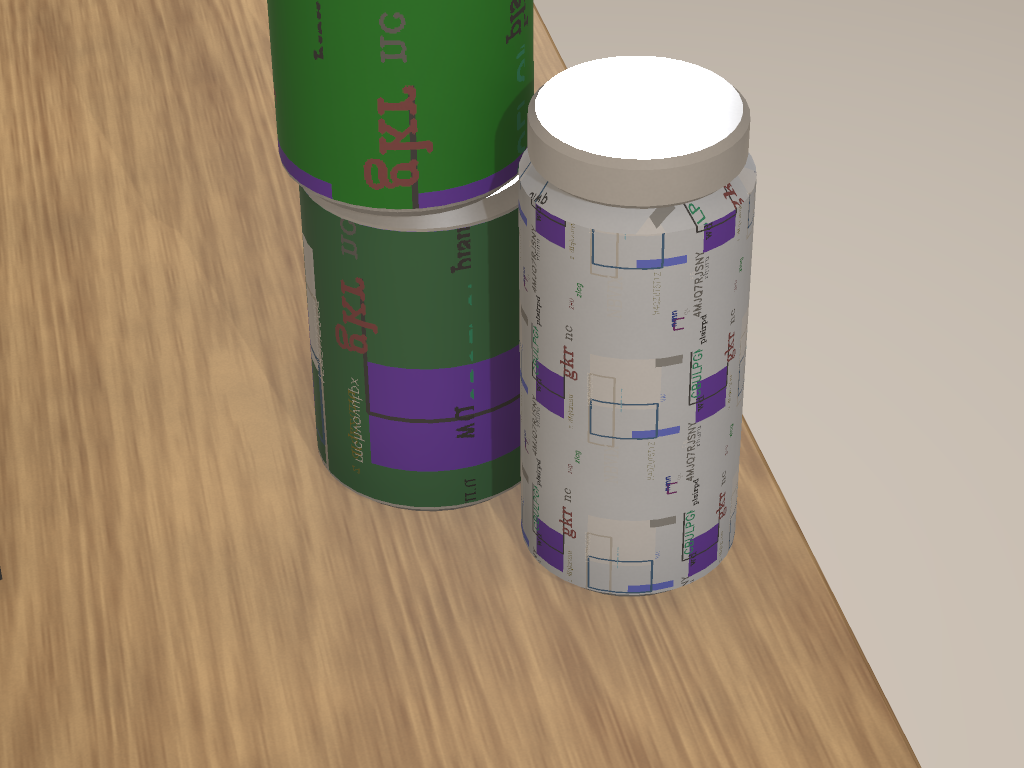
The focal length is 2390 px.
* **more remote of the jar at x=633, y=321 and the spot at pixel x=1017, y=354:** The spot at pixel x=1017, y=354
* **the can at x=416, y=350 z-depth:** 69.9 cm
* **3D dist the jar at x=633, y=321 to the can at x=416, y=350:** 8.4 cm
